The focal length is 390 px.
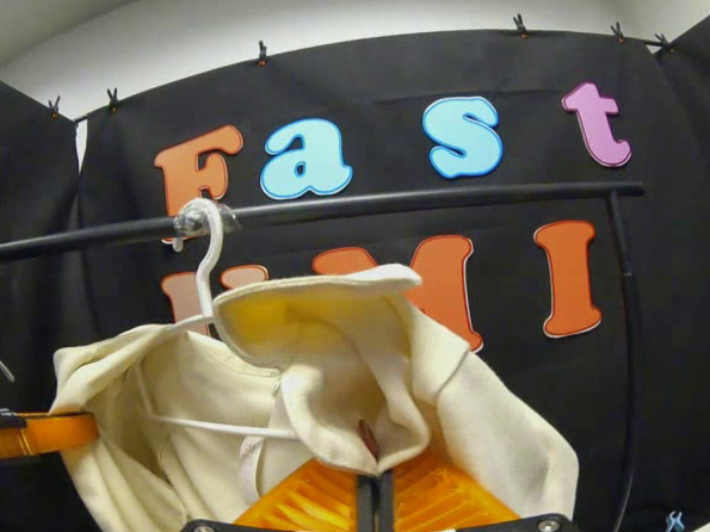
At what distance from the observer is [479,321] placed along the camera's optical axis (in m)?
0.852

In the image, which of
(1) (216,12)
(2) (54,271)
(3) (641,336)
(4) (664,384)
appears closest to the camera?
(3) (641,336)

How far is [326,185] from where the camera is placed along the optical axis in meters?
0.931

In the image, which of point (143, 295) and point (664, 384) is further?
point (143, 295)

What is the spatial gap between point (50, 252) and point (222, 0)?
133.8 centimetres

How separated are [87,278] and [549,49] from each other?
5.351 feet

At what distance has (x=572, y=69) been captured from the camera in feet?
2.762

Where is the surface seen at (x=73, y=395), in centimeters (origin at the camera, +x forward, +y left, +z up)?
(15.4, 15.4, -8.1)

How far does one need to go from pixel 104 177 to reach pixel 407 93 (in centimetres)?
98.3

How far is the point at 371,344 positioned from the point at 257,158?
37.58 inches

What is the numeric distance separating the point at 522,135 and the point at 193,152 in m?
0.905

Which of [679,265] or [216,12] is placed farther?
[216,12]

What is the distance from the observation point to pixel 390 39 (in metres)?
0.941

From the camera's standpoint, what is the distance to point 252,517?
79 millimetres

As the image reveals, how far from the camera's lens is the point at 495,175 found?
2.837 ft

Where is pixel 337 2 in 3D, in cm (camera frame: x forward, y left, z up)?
(98.5, 7.0, 99.8)

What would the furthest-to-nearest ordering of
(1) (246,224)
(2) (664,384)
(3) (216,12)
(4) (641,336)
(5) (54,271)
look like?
1. (3) (216,12)
2. (5) (54,271)
3. (2) (664,384)
4. (4) (641,336)
5. (1) (246,224)

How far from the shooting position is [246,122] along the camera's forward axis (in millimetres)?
976

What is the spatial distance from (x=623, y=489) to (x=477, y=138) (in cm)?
89.7

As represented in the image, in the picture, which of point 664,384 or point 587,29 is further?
point 587,29

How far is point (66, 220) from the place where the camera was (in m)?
0.930

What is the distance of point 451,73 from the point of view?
0.903 m

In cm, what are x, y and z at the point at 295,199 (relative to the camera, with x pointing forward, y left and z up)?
(94.1, 15.2, 18.9)
